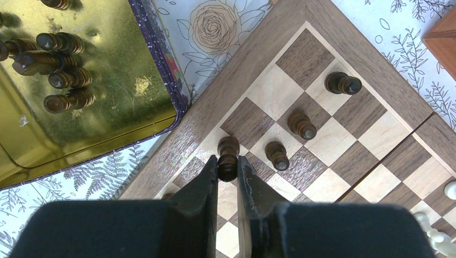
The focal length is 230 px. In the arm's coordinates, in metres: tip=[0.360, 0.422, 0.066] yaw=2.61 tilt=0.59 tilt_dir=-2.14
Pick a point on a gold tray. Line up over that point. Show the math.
Gold tray: at (49, 142)
Going straight down, the gripper lands at: (228, 145)
Offset right in the image: about -0.154 m
Offset up in the image: about -0.003 m
Image right, in the arm's axes = (cos(yaw), sin(yaw)) = (cos(2.61), sin(2.61)) = (-0.862, 0.507)
Image up, in the arm's axes = (-sin(yaw), cos(yaw)) = (-0.507, -0.862)
Move = offset right * image right + offset up * image up = -0.154 * (-0.862, 0.507) + (-0.003) * (-0.507, -0.862) = (0.134, -0.075) m
Target = tip + move = (0.360, 0.422) + (0.134, -0.075) = (0.494, 0.347) m
Length of the move = sqrt(0.134^2 + (-0.075)^2) = 0.154 m
Already lined up (within 0.02 m)? 0.154 >= 0.02, so no
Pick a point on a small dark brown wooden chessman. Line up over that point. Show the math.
Small dark brown wooden chessman: at (341, 83)
Going straight down, the gripper lands at: (228, 145)
Offset right in the image: about 0.071 m
Offset up in the image: about 0.047 m
Image right, in the arm's axes = (cos(yaw), sin(yaw)) = (cos(2.61), sin(2.61)) = (-0.862, 0.507)
Image up, in the arm's axes = (-sin(yaw), cos(yaw)) = (-0.507, -0.862)
Move = offset right * image right + offset up * image up = 0.071 * (-0.862, 0.507) + 0.047 * (-0.507, -0.862) = (-0.085, -0.005) m
Target = tip + move = (0.360, 0.422) + (-0.085, -0.005) = (0.275, 0.417) m
Length of the move = sqrt((-0.085)^2 + (-0.005)^2) = 0.085 m
Already lined up (within 0.02 m)? 0.085 >= 0.02, so no
